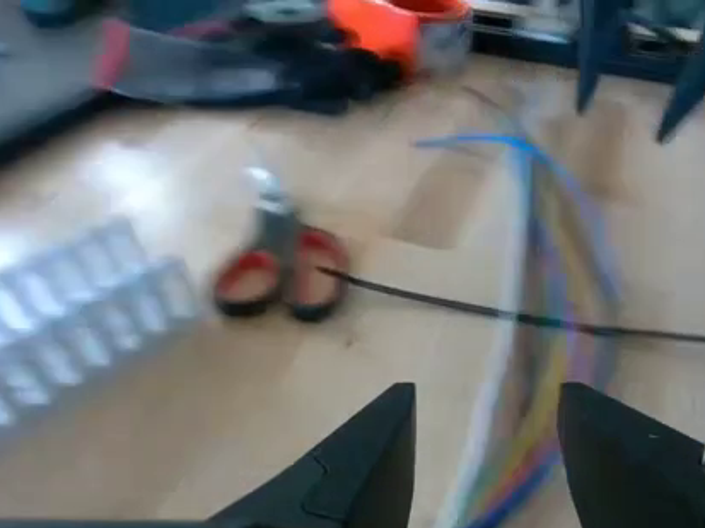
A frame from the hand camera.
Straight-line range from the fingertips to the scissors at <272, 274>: 23 cm.
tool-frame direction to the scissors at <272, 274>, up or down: Down.
